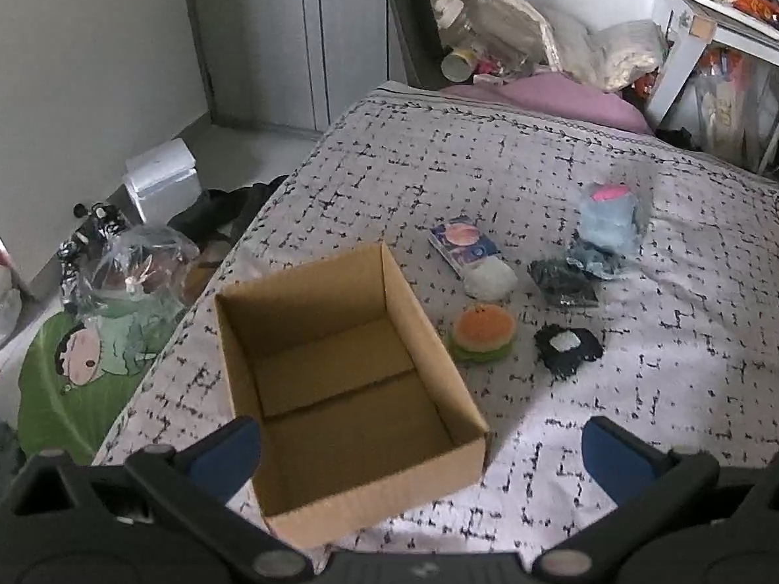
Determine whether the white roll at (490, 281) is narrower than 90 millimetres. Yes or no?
yes
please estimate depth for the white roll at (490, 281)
approximately 48.6 centimetres
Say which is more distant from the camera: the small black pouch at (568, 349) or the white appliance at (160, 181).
the white appliance
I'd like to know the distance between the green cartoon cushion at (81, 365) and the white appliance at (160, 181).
approximately 54.3 centimetres
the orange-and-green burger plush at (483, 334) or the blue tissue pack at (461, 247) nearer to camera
the orange-and-green burger plush
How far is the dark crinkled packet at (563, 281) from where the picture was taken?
approximately 47.2 centimetres
